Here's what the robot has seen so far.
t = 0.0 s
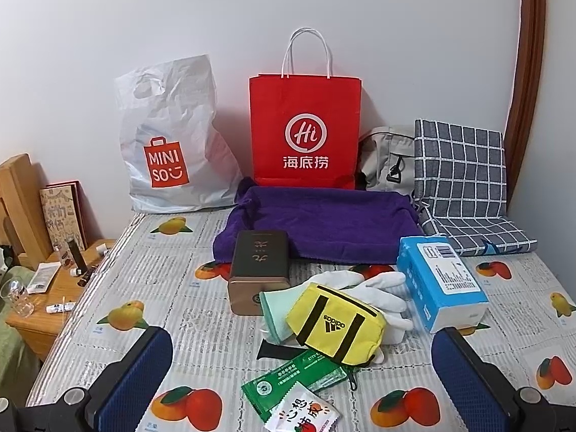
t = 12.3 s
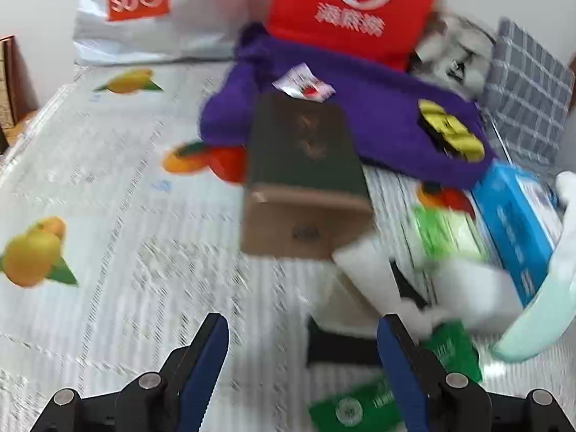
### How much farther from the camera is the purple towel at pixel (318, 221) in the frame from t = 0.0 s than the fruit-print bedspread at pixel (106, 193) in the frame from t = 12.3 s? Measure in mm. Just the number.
407

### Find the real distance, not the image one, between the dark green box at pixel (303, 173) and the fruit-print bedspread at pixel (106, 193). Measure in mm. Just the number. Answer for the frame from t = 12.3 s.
161

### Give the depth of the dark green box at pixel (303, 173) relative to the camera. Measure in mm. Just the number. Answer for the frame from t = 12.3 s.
186

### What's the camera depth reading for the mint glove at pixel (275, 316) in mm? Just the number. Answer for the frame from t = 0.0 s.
369

